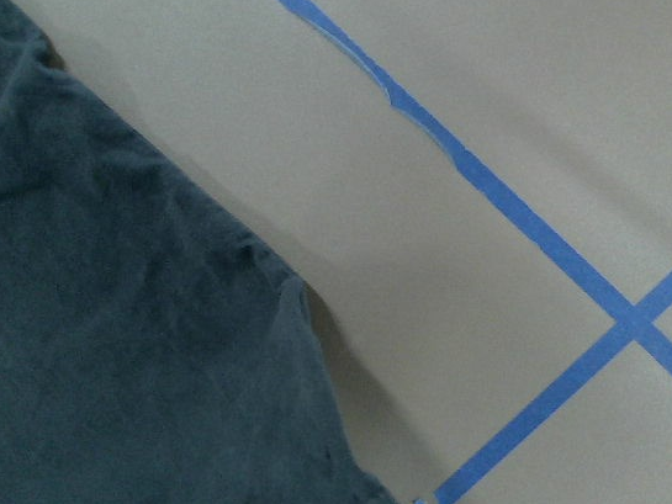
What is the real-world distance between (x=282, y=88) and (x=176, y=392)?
0.155 m

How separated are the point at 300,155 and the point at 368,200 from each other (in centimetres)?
3.8

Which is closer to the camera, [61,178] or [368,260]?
[368,260]

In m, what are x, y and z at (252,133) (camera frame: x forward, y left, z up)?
(0.268, 0.039, 0.055)

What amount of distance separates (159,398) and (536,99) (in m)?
0.225

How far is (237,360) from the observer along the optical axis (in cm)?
27.3

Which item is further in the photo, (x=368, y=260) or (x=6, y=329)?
(x=6, y=329)

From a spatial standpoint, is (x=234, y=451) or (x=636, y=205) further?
(x=234, y=451)

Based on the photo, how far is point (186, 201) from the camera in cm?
26.9

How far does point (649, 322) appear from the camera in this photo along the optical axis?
0.242 meters

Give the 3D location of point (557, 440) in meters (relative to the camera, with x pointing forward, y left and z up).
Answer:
(0.251, -0.099, -0.084)

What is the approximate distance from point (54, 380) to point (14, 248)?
6.9 cm

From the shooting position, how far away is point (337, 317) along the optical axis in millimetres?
266

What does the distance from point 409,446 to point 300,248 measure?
10.5 cm

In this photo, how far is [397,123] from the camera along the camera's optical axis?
0.838ft

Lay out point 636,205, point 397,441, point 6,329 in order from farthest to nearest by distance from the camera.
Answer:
point 6,329, point 397,441, point 636,205

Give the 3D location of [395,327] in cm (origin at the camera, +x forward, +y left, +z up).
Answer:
(26.1, -2.7, -3.5)

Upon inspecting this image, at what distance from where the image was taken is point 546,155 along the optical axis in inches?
9.64

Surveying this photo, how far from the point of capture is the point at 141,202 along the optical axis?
0.275m

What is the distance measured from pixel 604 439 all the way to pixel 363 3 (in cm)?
22.1

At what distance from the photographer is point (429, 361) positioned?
0.851 feet

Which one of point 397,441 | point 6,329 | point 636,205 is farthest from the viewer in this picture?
point 6,329

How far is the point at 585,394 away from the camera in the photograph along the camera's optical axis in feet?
0.814
